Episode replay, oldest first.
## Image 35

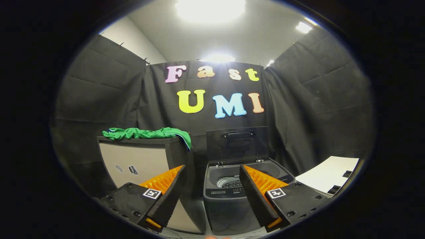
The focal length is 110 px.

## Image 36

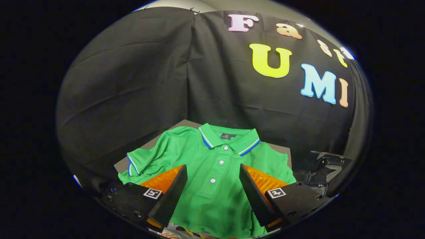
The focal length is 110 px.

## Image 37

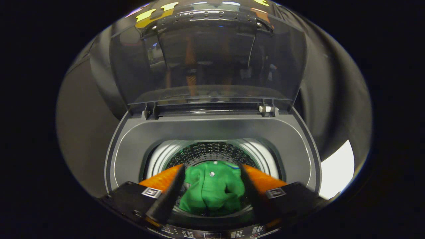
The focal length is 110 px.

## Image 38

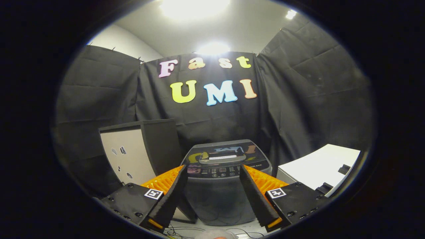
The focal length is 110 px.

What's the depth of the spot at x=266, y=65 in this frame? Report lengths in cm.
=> 118.3
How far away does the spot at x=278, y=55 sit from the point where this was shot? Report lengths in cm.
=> 88.6
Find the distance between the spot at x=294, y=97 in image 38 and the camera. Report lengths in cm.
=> 85.0
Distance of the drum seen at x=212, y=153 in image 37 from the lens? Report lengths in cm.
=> 21.5
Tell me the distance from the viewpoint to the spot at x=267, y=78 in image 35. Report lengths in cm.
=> 134.2
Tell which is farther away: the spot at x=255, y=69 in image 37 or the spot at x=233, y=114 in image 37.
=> spot at x=233, y=114 in image 37
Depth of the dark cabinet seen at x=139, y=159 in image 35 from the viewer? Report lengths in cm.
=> 25.1
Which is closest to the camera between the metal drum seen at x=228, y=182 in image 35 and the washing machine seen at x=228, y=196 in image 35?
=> washing machine
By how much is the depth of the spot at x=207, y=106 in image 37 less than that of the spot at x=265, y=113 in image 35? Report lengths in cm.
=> 104.9
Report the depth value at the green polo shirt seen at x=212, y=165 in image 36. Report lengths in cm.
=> 20.2
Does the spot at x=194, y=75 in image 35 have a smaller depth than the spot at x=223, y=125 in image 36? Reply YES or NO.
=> NO.
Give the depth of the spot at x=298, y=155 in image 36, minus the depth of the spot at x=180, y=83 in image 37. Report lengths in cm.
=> 59.2
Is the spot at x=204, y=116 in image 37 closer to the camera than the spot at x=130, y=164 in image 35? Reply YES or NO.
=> YES.
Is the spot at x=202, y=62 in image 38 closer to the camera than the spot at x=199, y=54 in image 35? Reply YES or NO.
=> YES.
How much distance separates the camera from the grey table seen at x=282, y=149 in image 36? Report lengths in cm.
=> 26.6
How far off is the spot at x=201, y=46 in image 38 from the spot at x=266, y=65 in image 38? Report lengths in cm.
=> 215.1
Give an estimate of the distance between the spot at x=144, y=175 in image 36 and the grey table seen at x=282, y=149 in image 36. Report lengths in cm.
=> 35.0
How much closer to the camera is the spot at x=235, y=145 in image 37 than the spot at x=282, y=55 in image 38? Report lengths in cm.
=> 59.6
